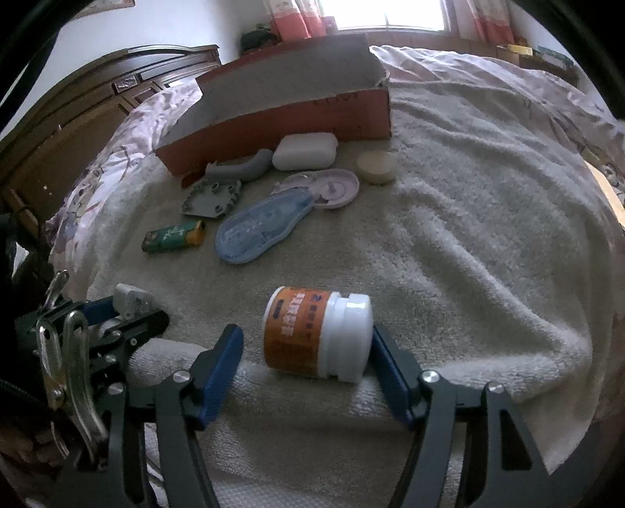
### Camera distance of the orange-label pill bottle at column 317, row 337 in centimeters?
8.8 centimetres

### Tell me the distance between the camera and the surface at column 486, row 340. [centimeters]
9.4 centimetres

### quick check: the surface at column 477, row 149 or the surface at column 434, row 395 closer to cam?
the surface at column 434, row 395

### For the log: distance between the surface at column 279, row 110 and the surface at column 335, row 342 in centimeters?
19.5 centimetres

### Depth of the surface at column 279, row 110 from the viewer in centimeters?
18.0 centimetres

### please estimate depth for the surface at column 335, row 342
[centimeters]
8.7 centimetres

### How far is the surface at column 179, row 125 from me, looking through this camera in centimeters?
26.8 centimetres

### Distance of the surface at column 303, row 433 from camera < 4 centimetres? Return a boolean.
false

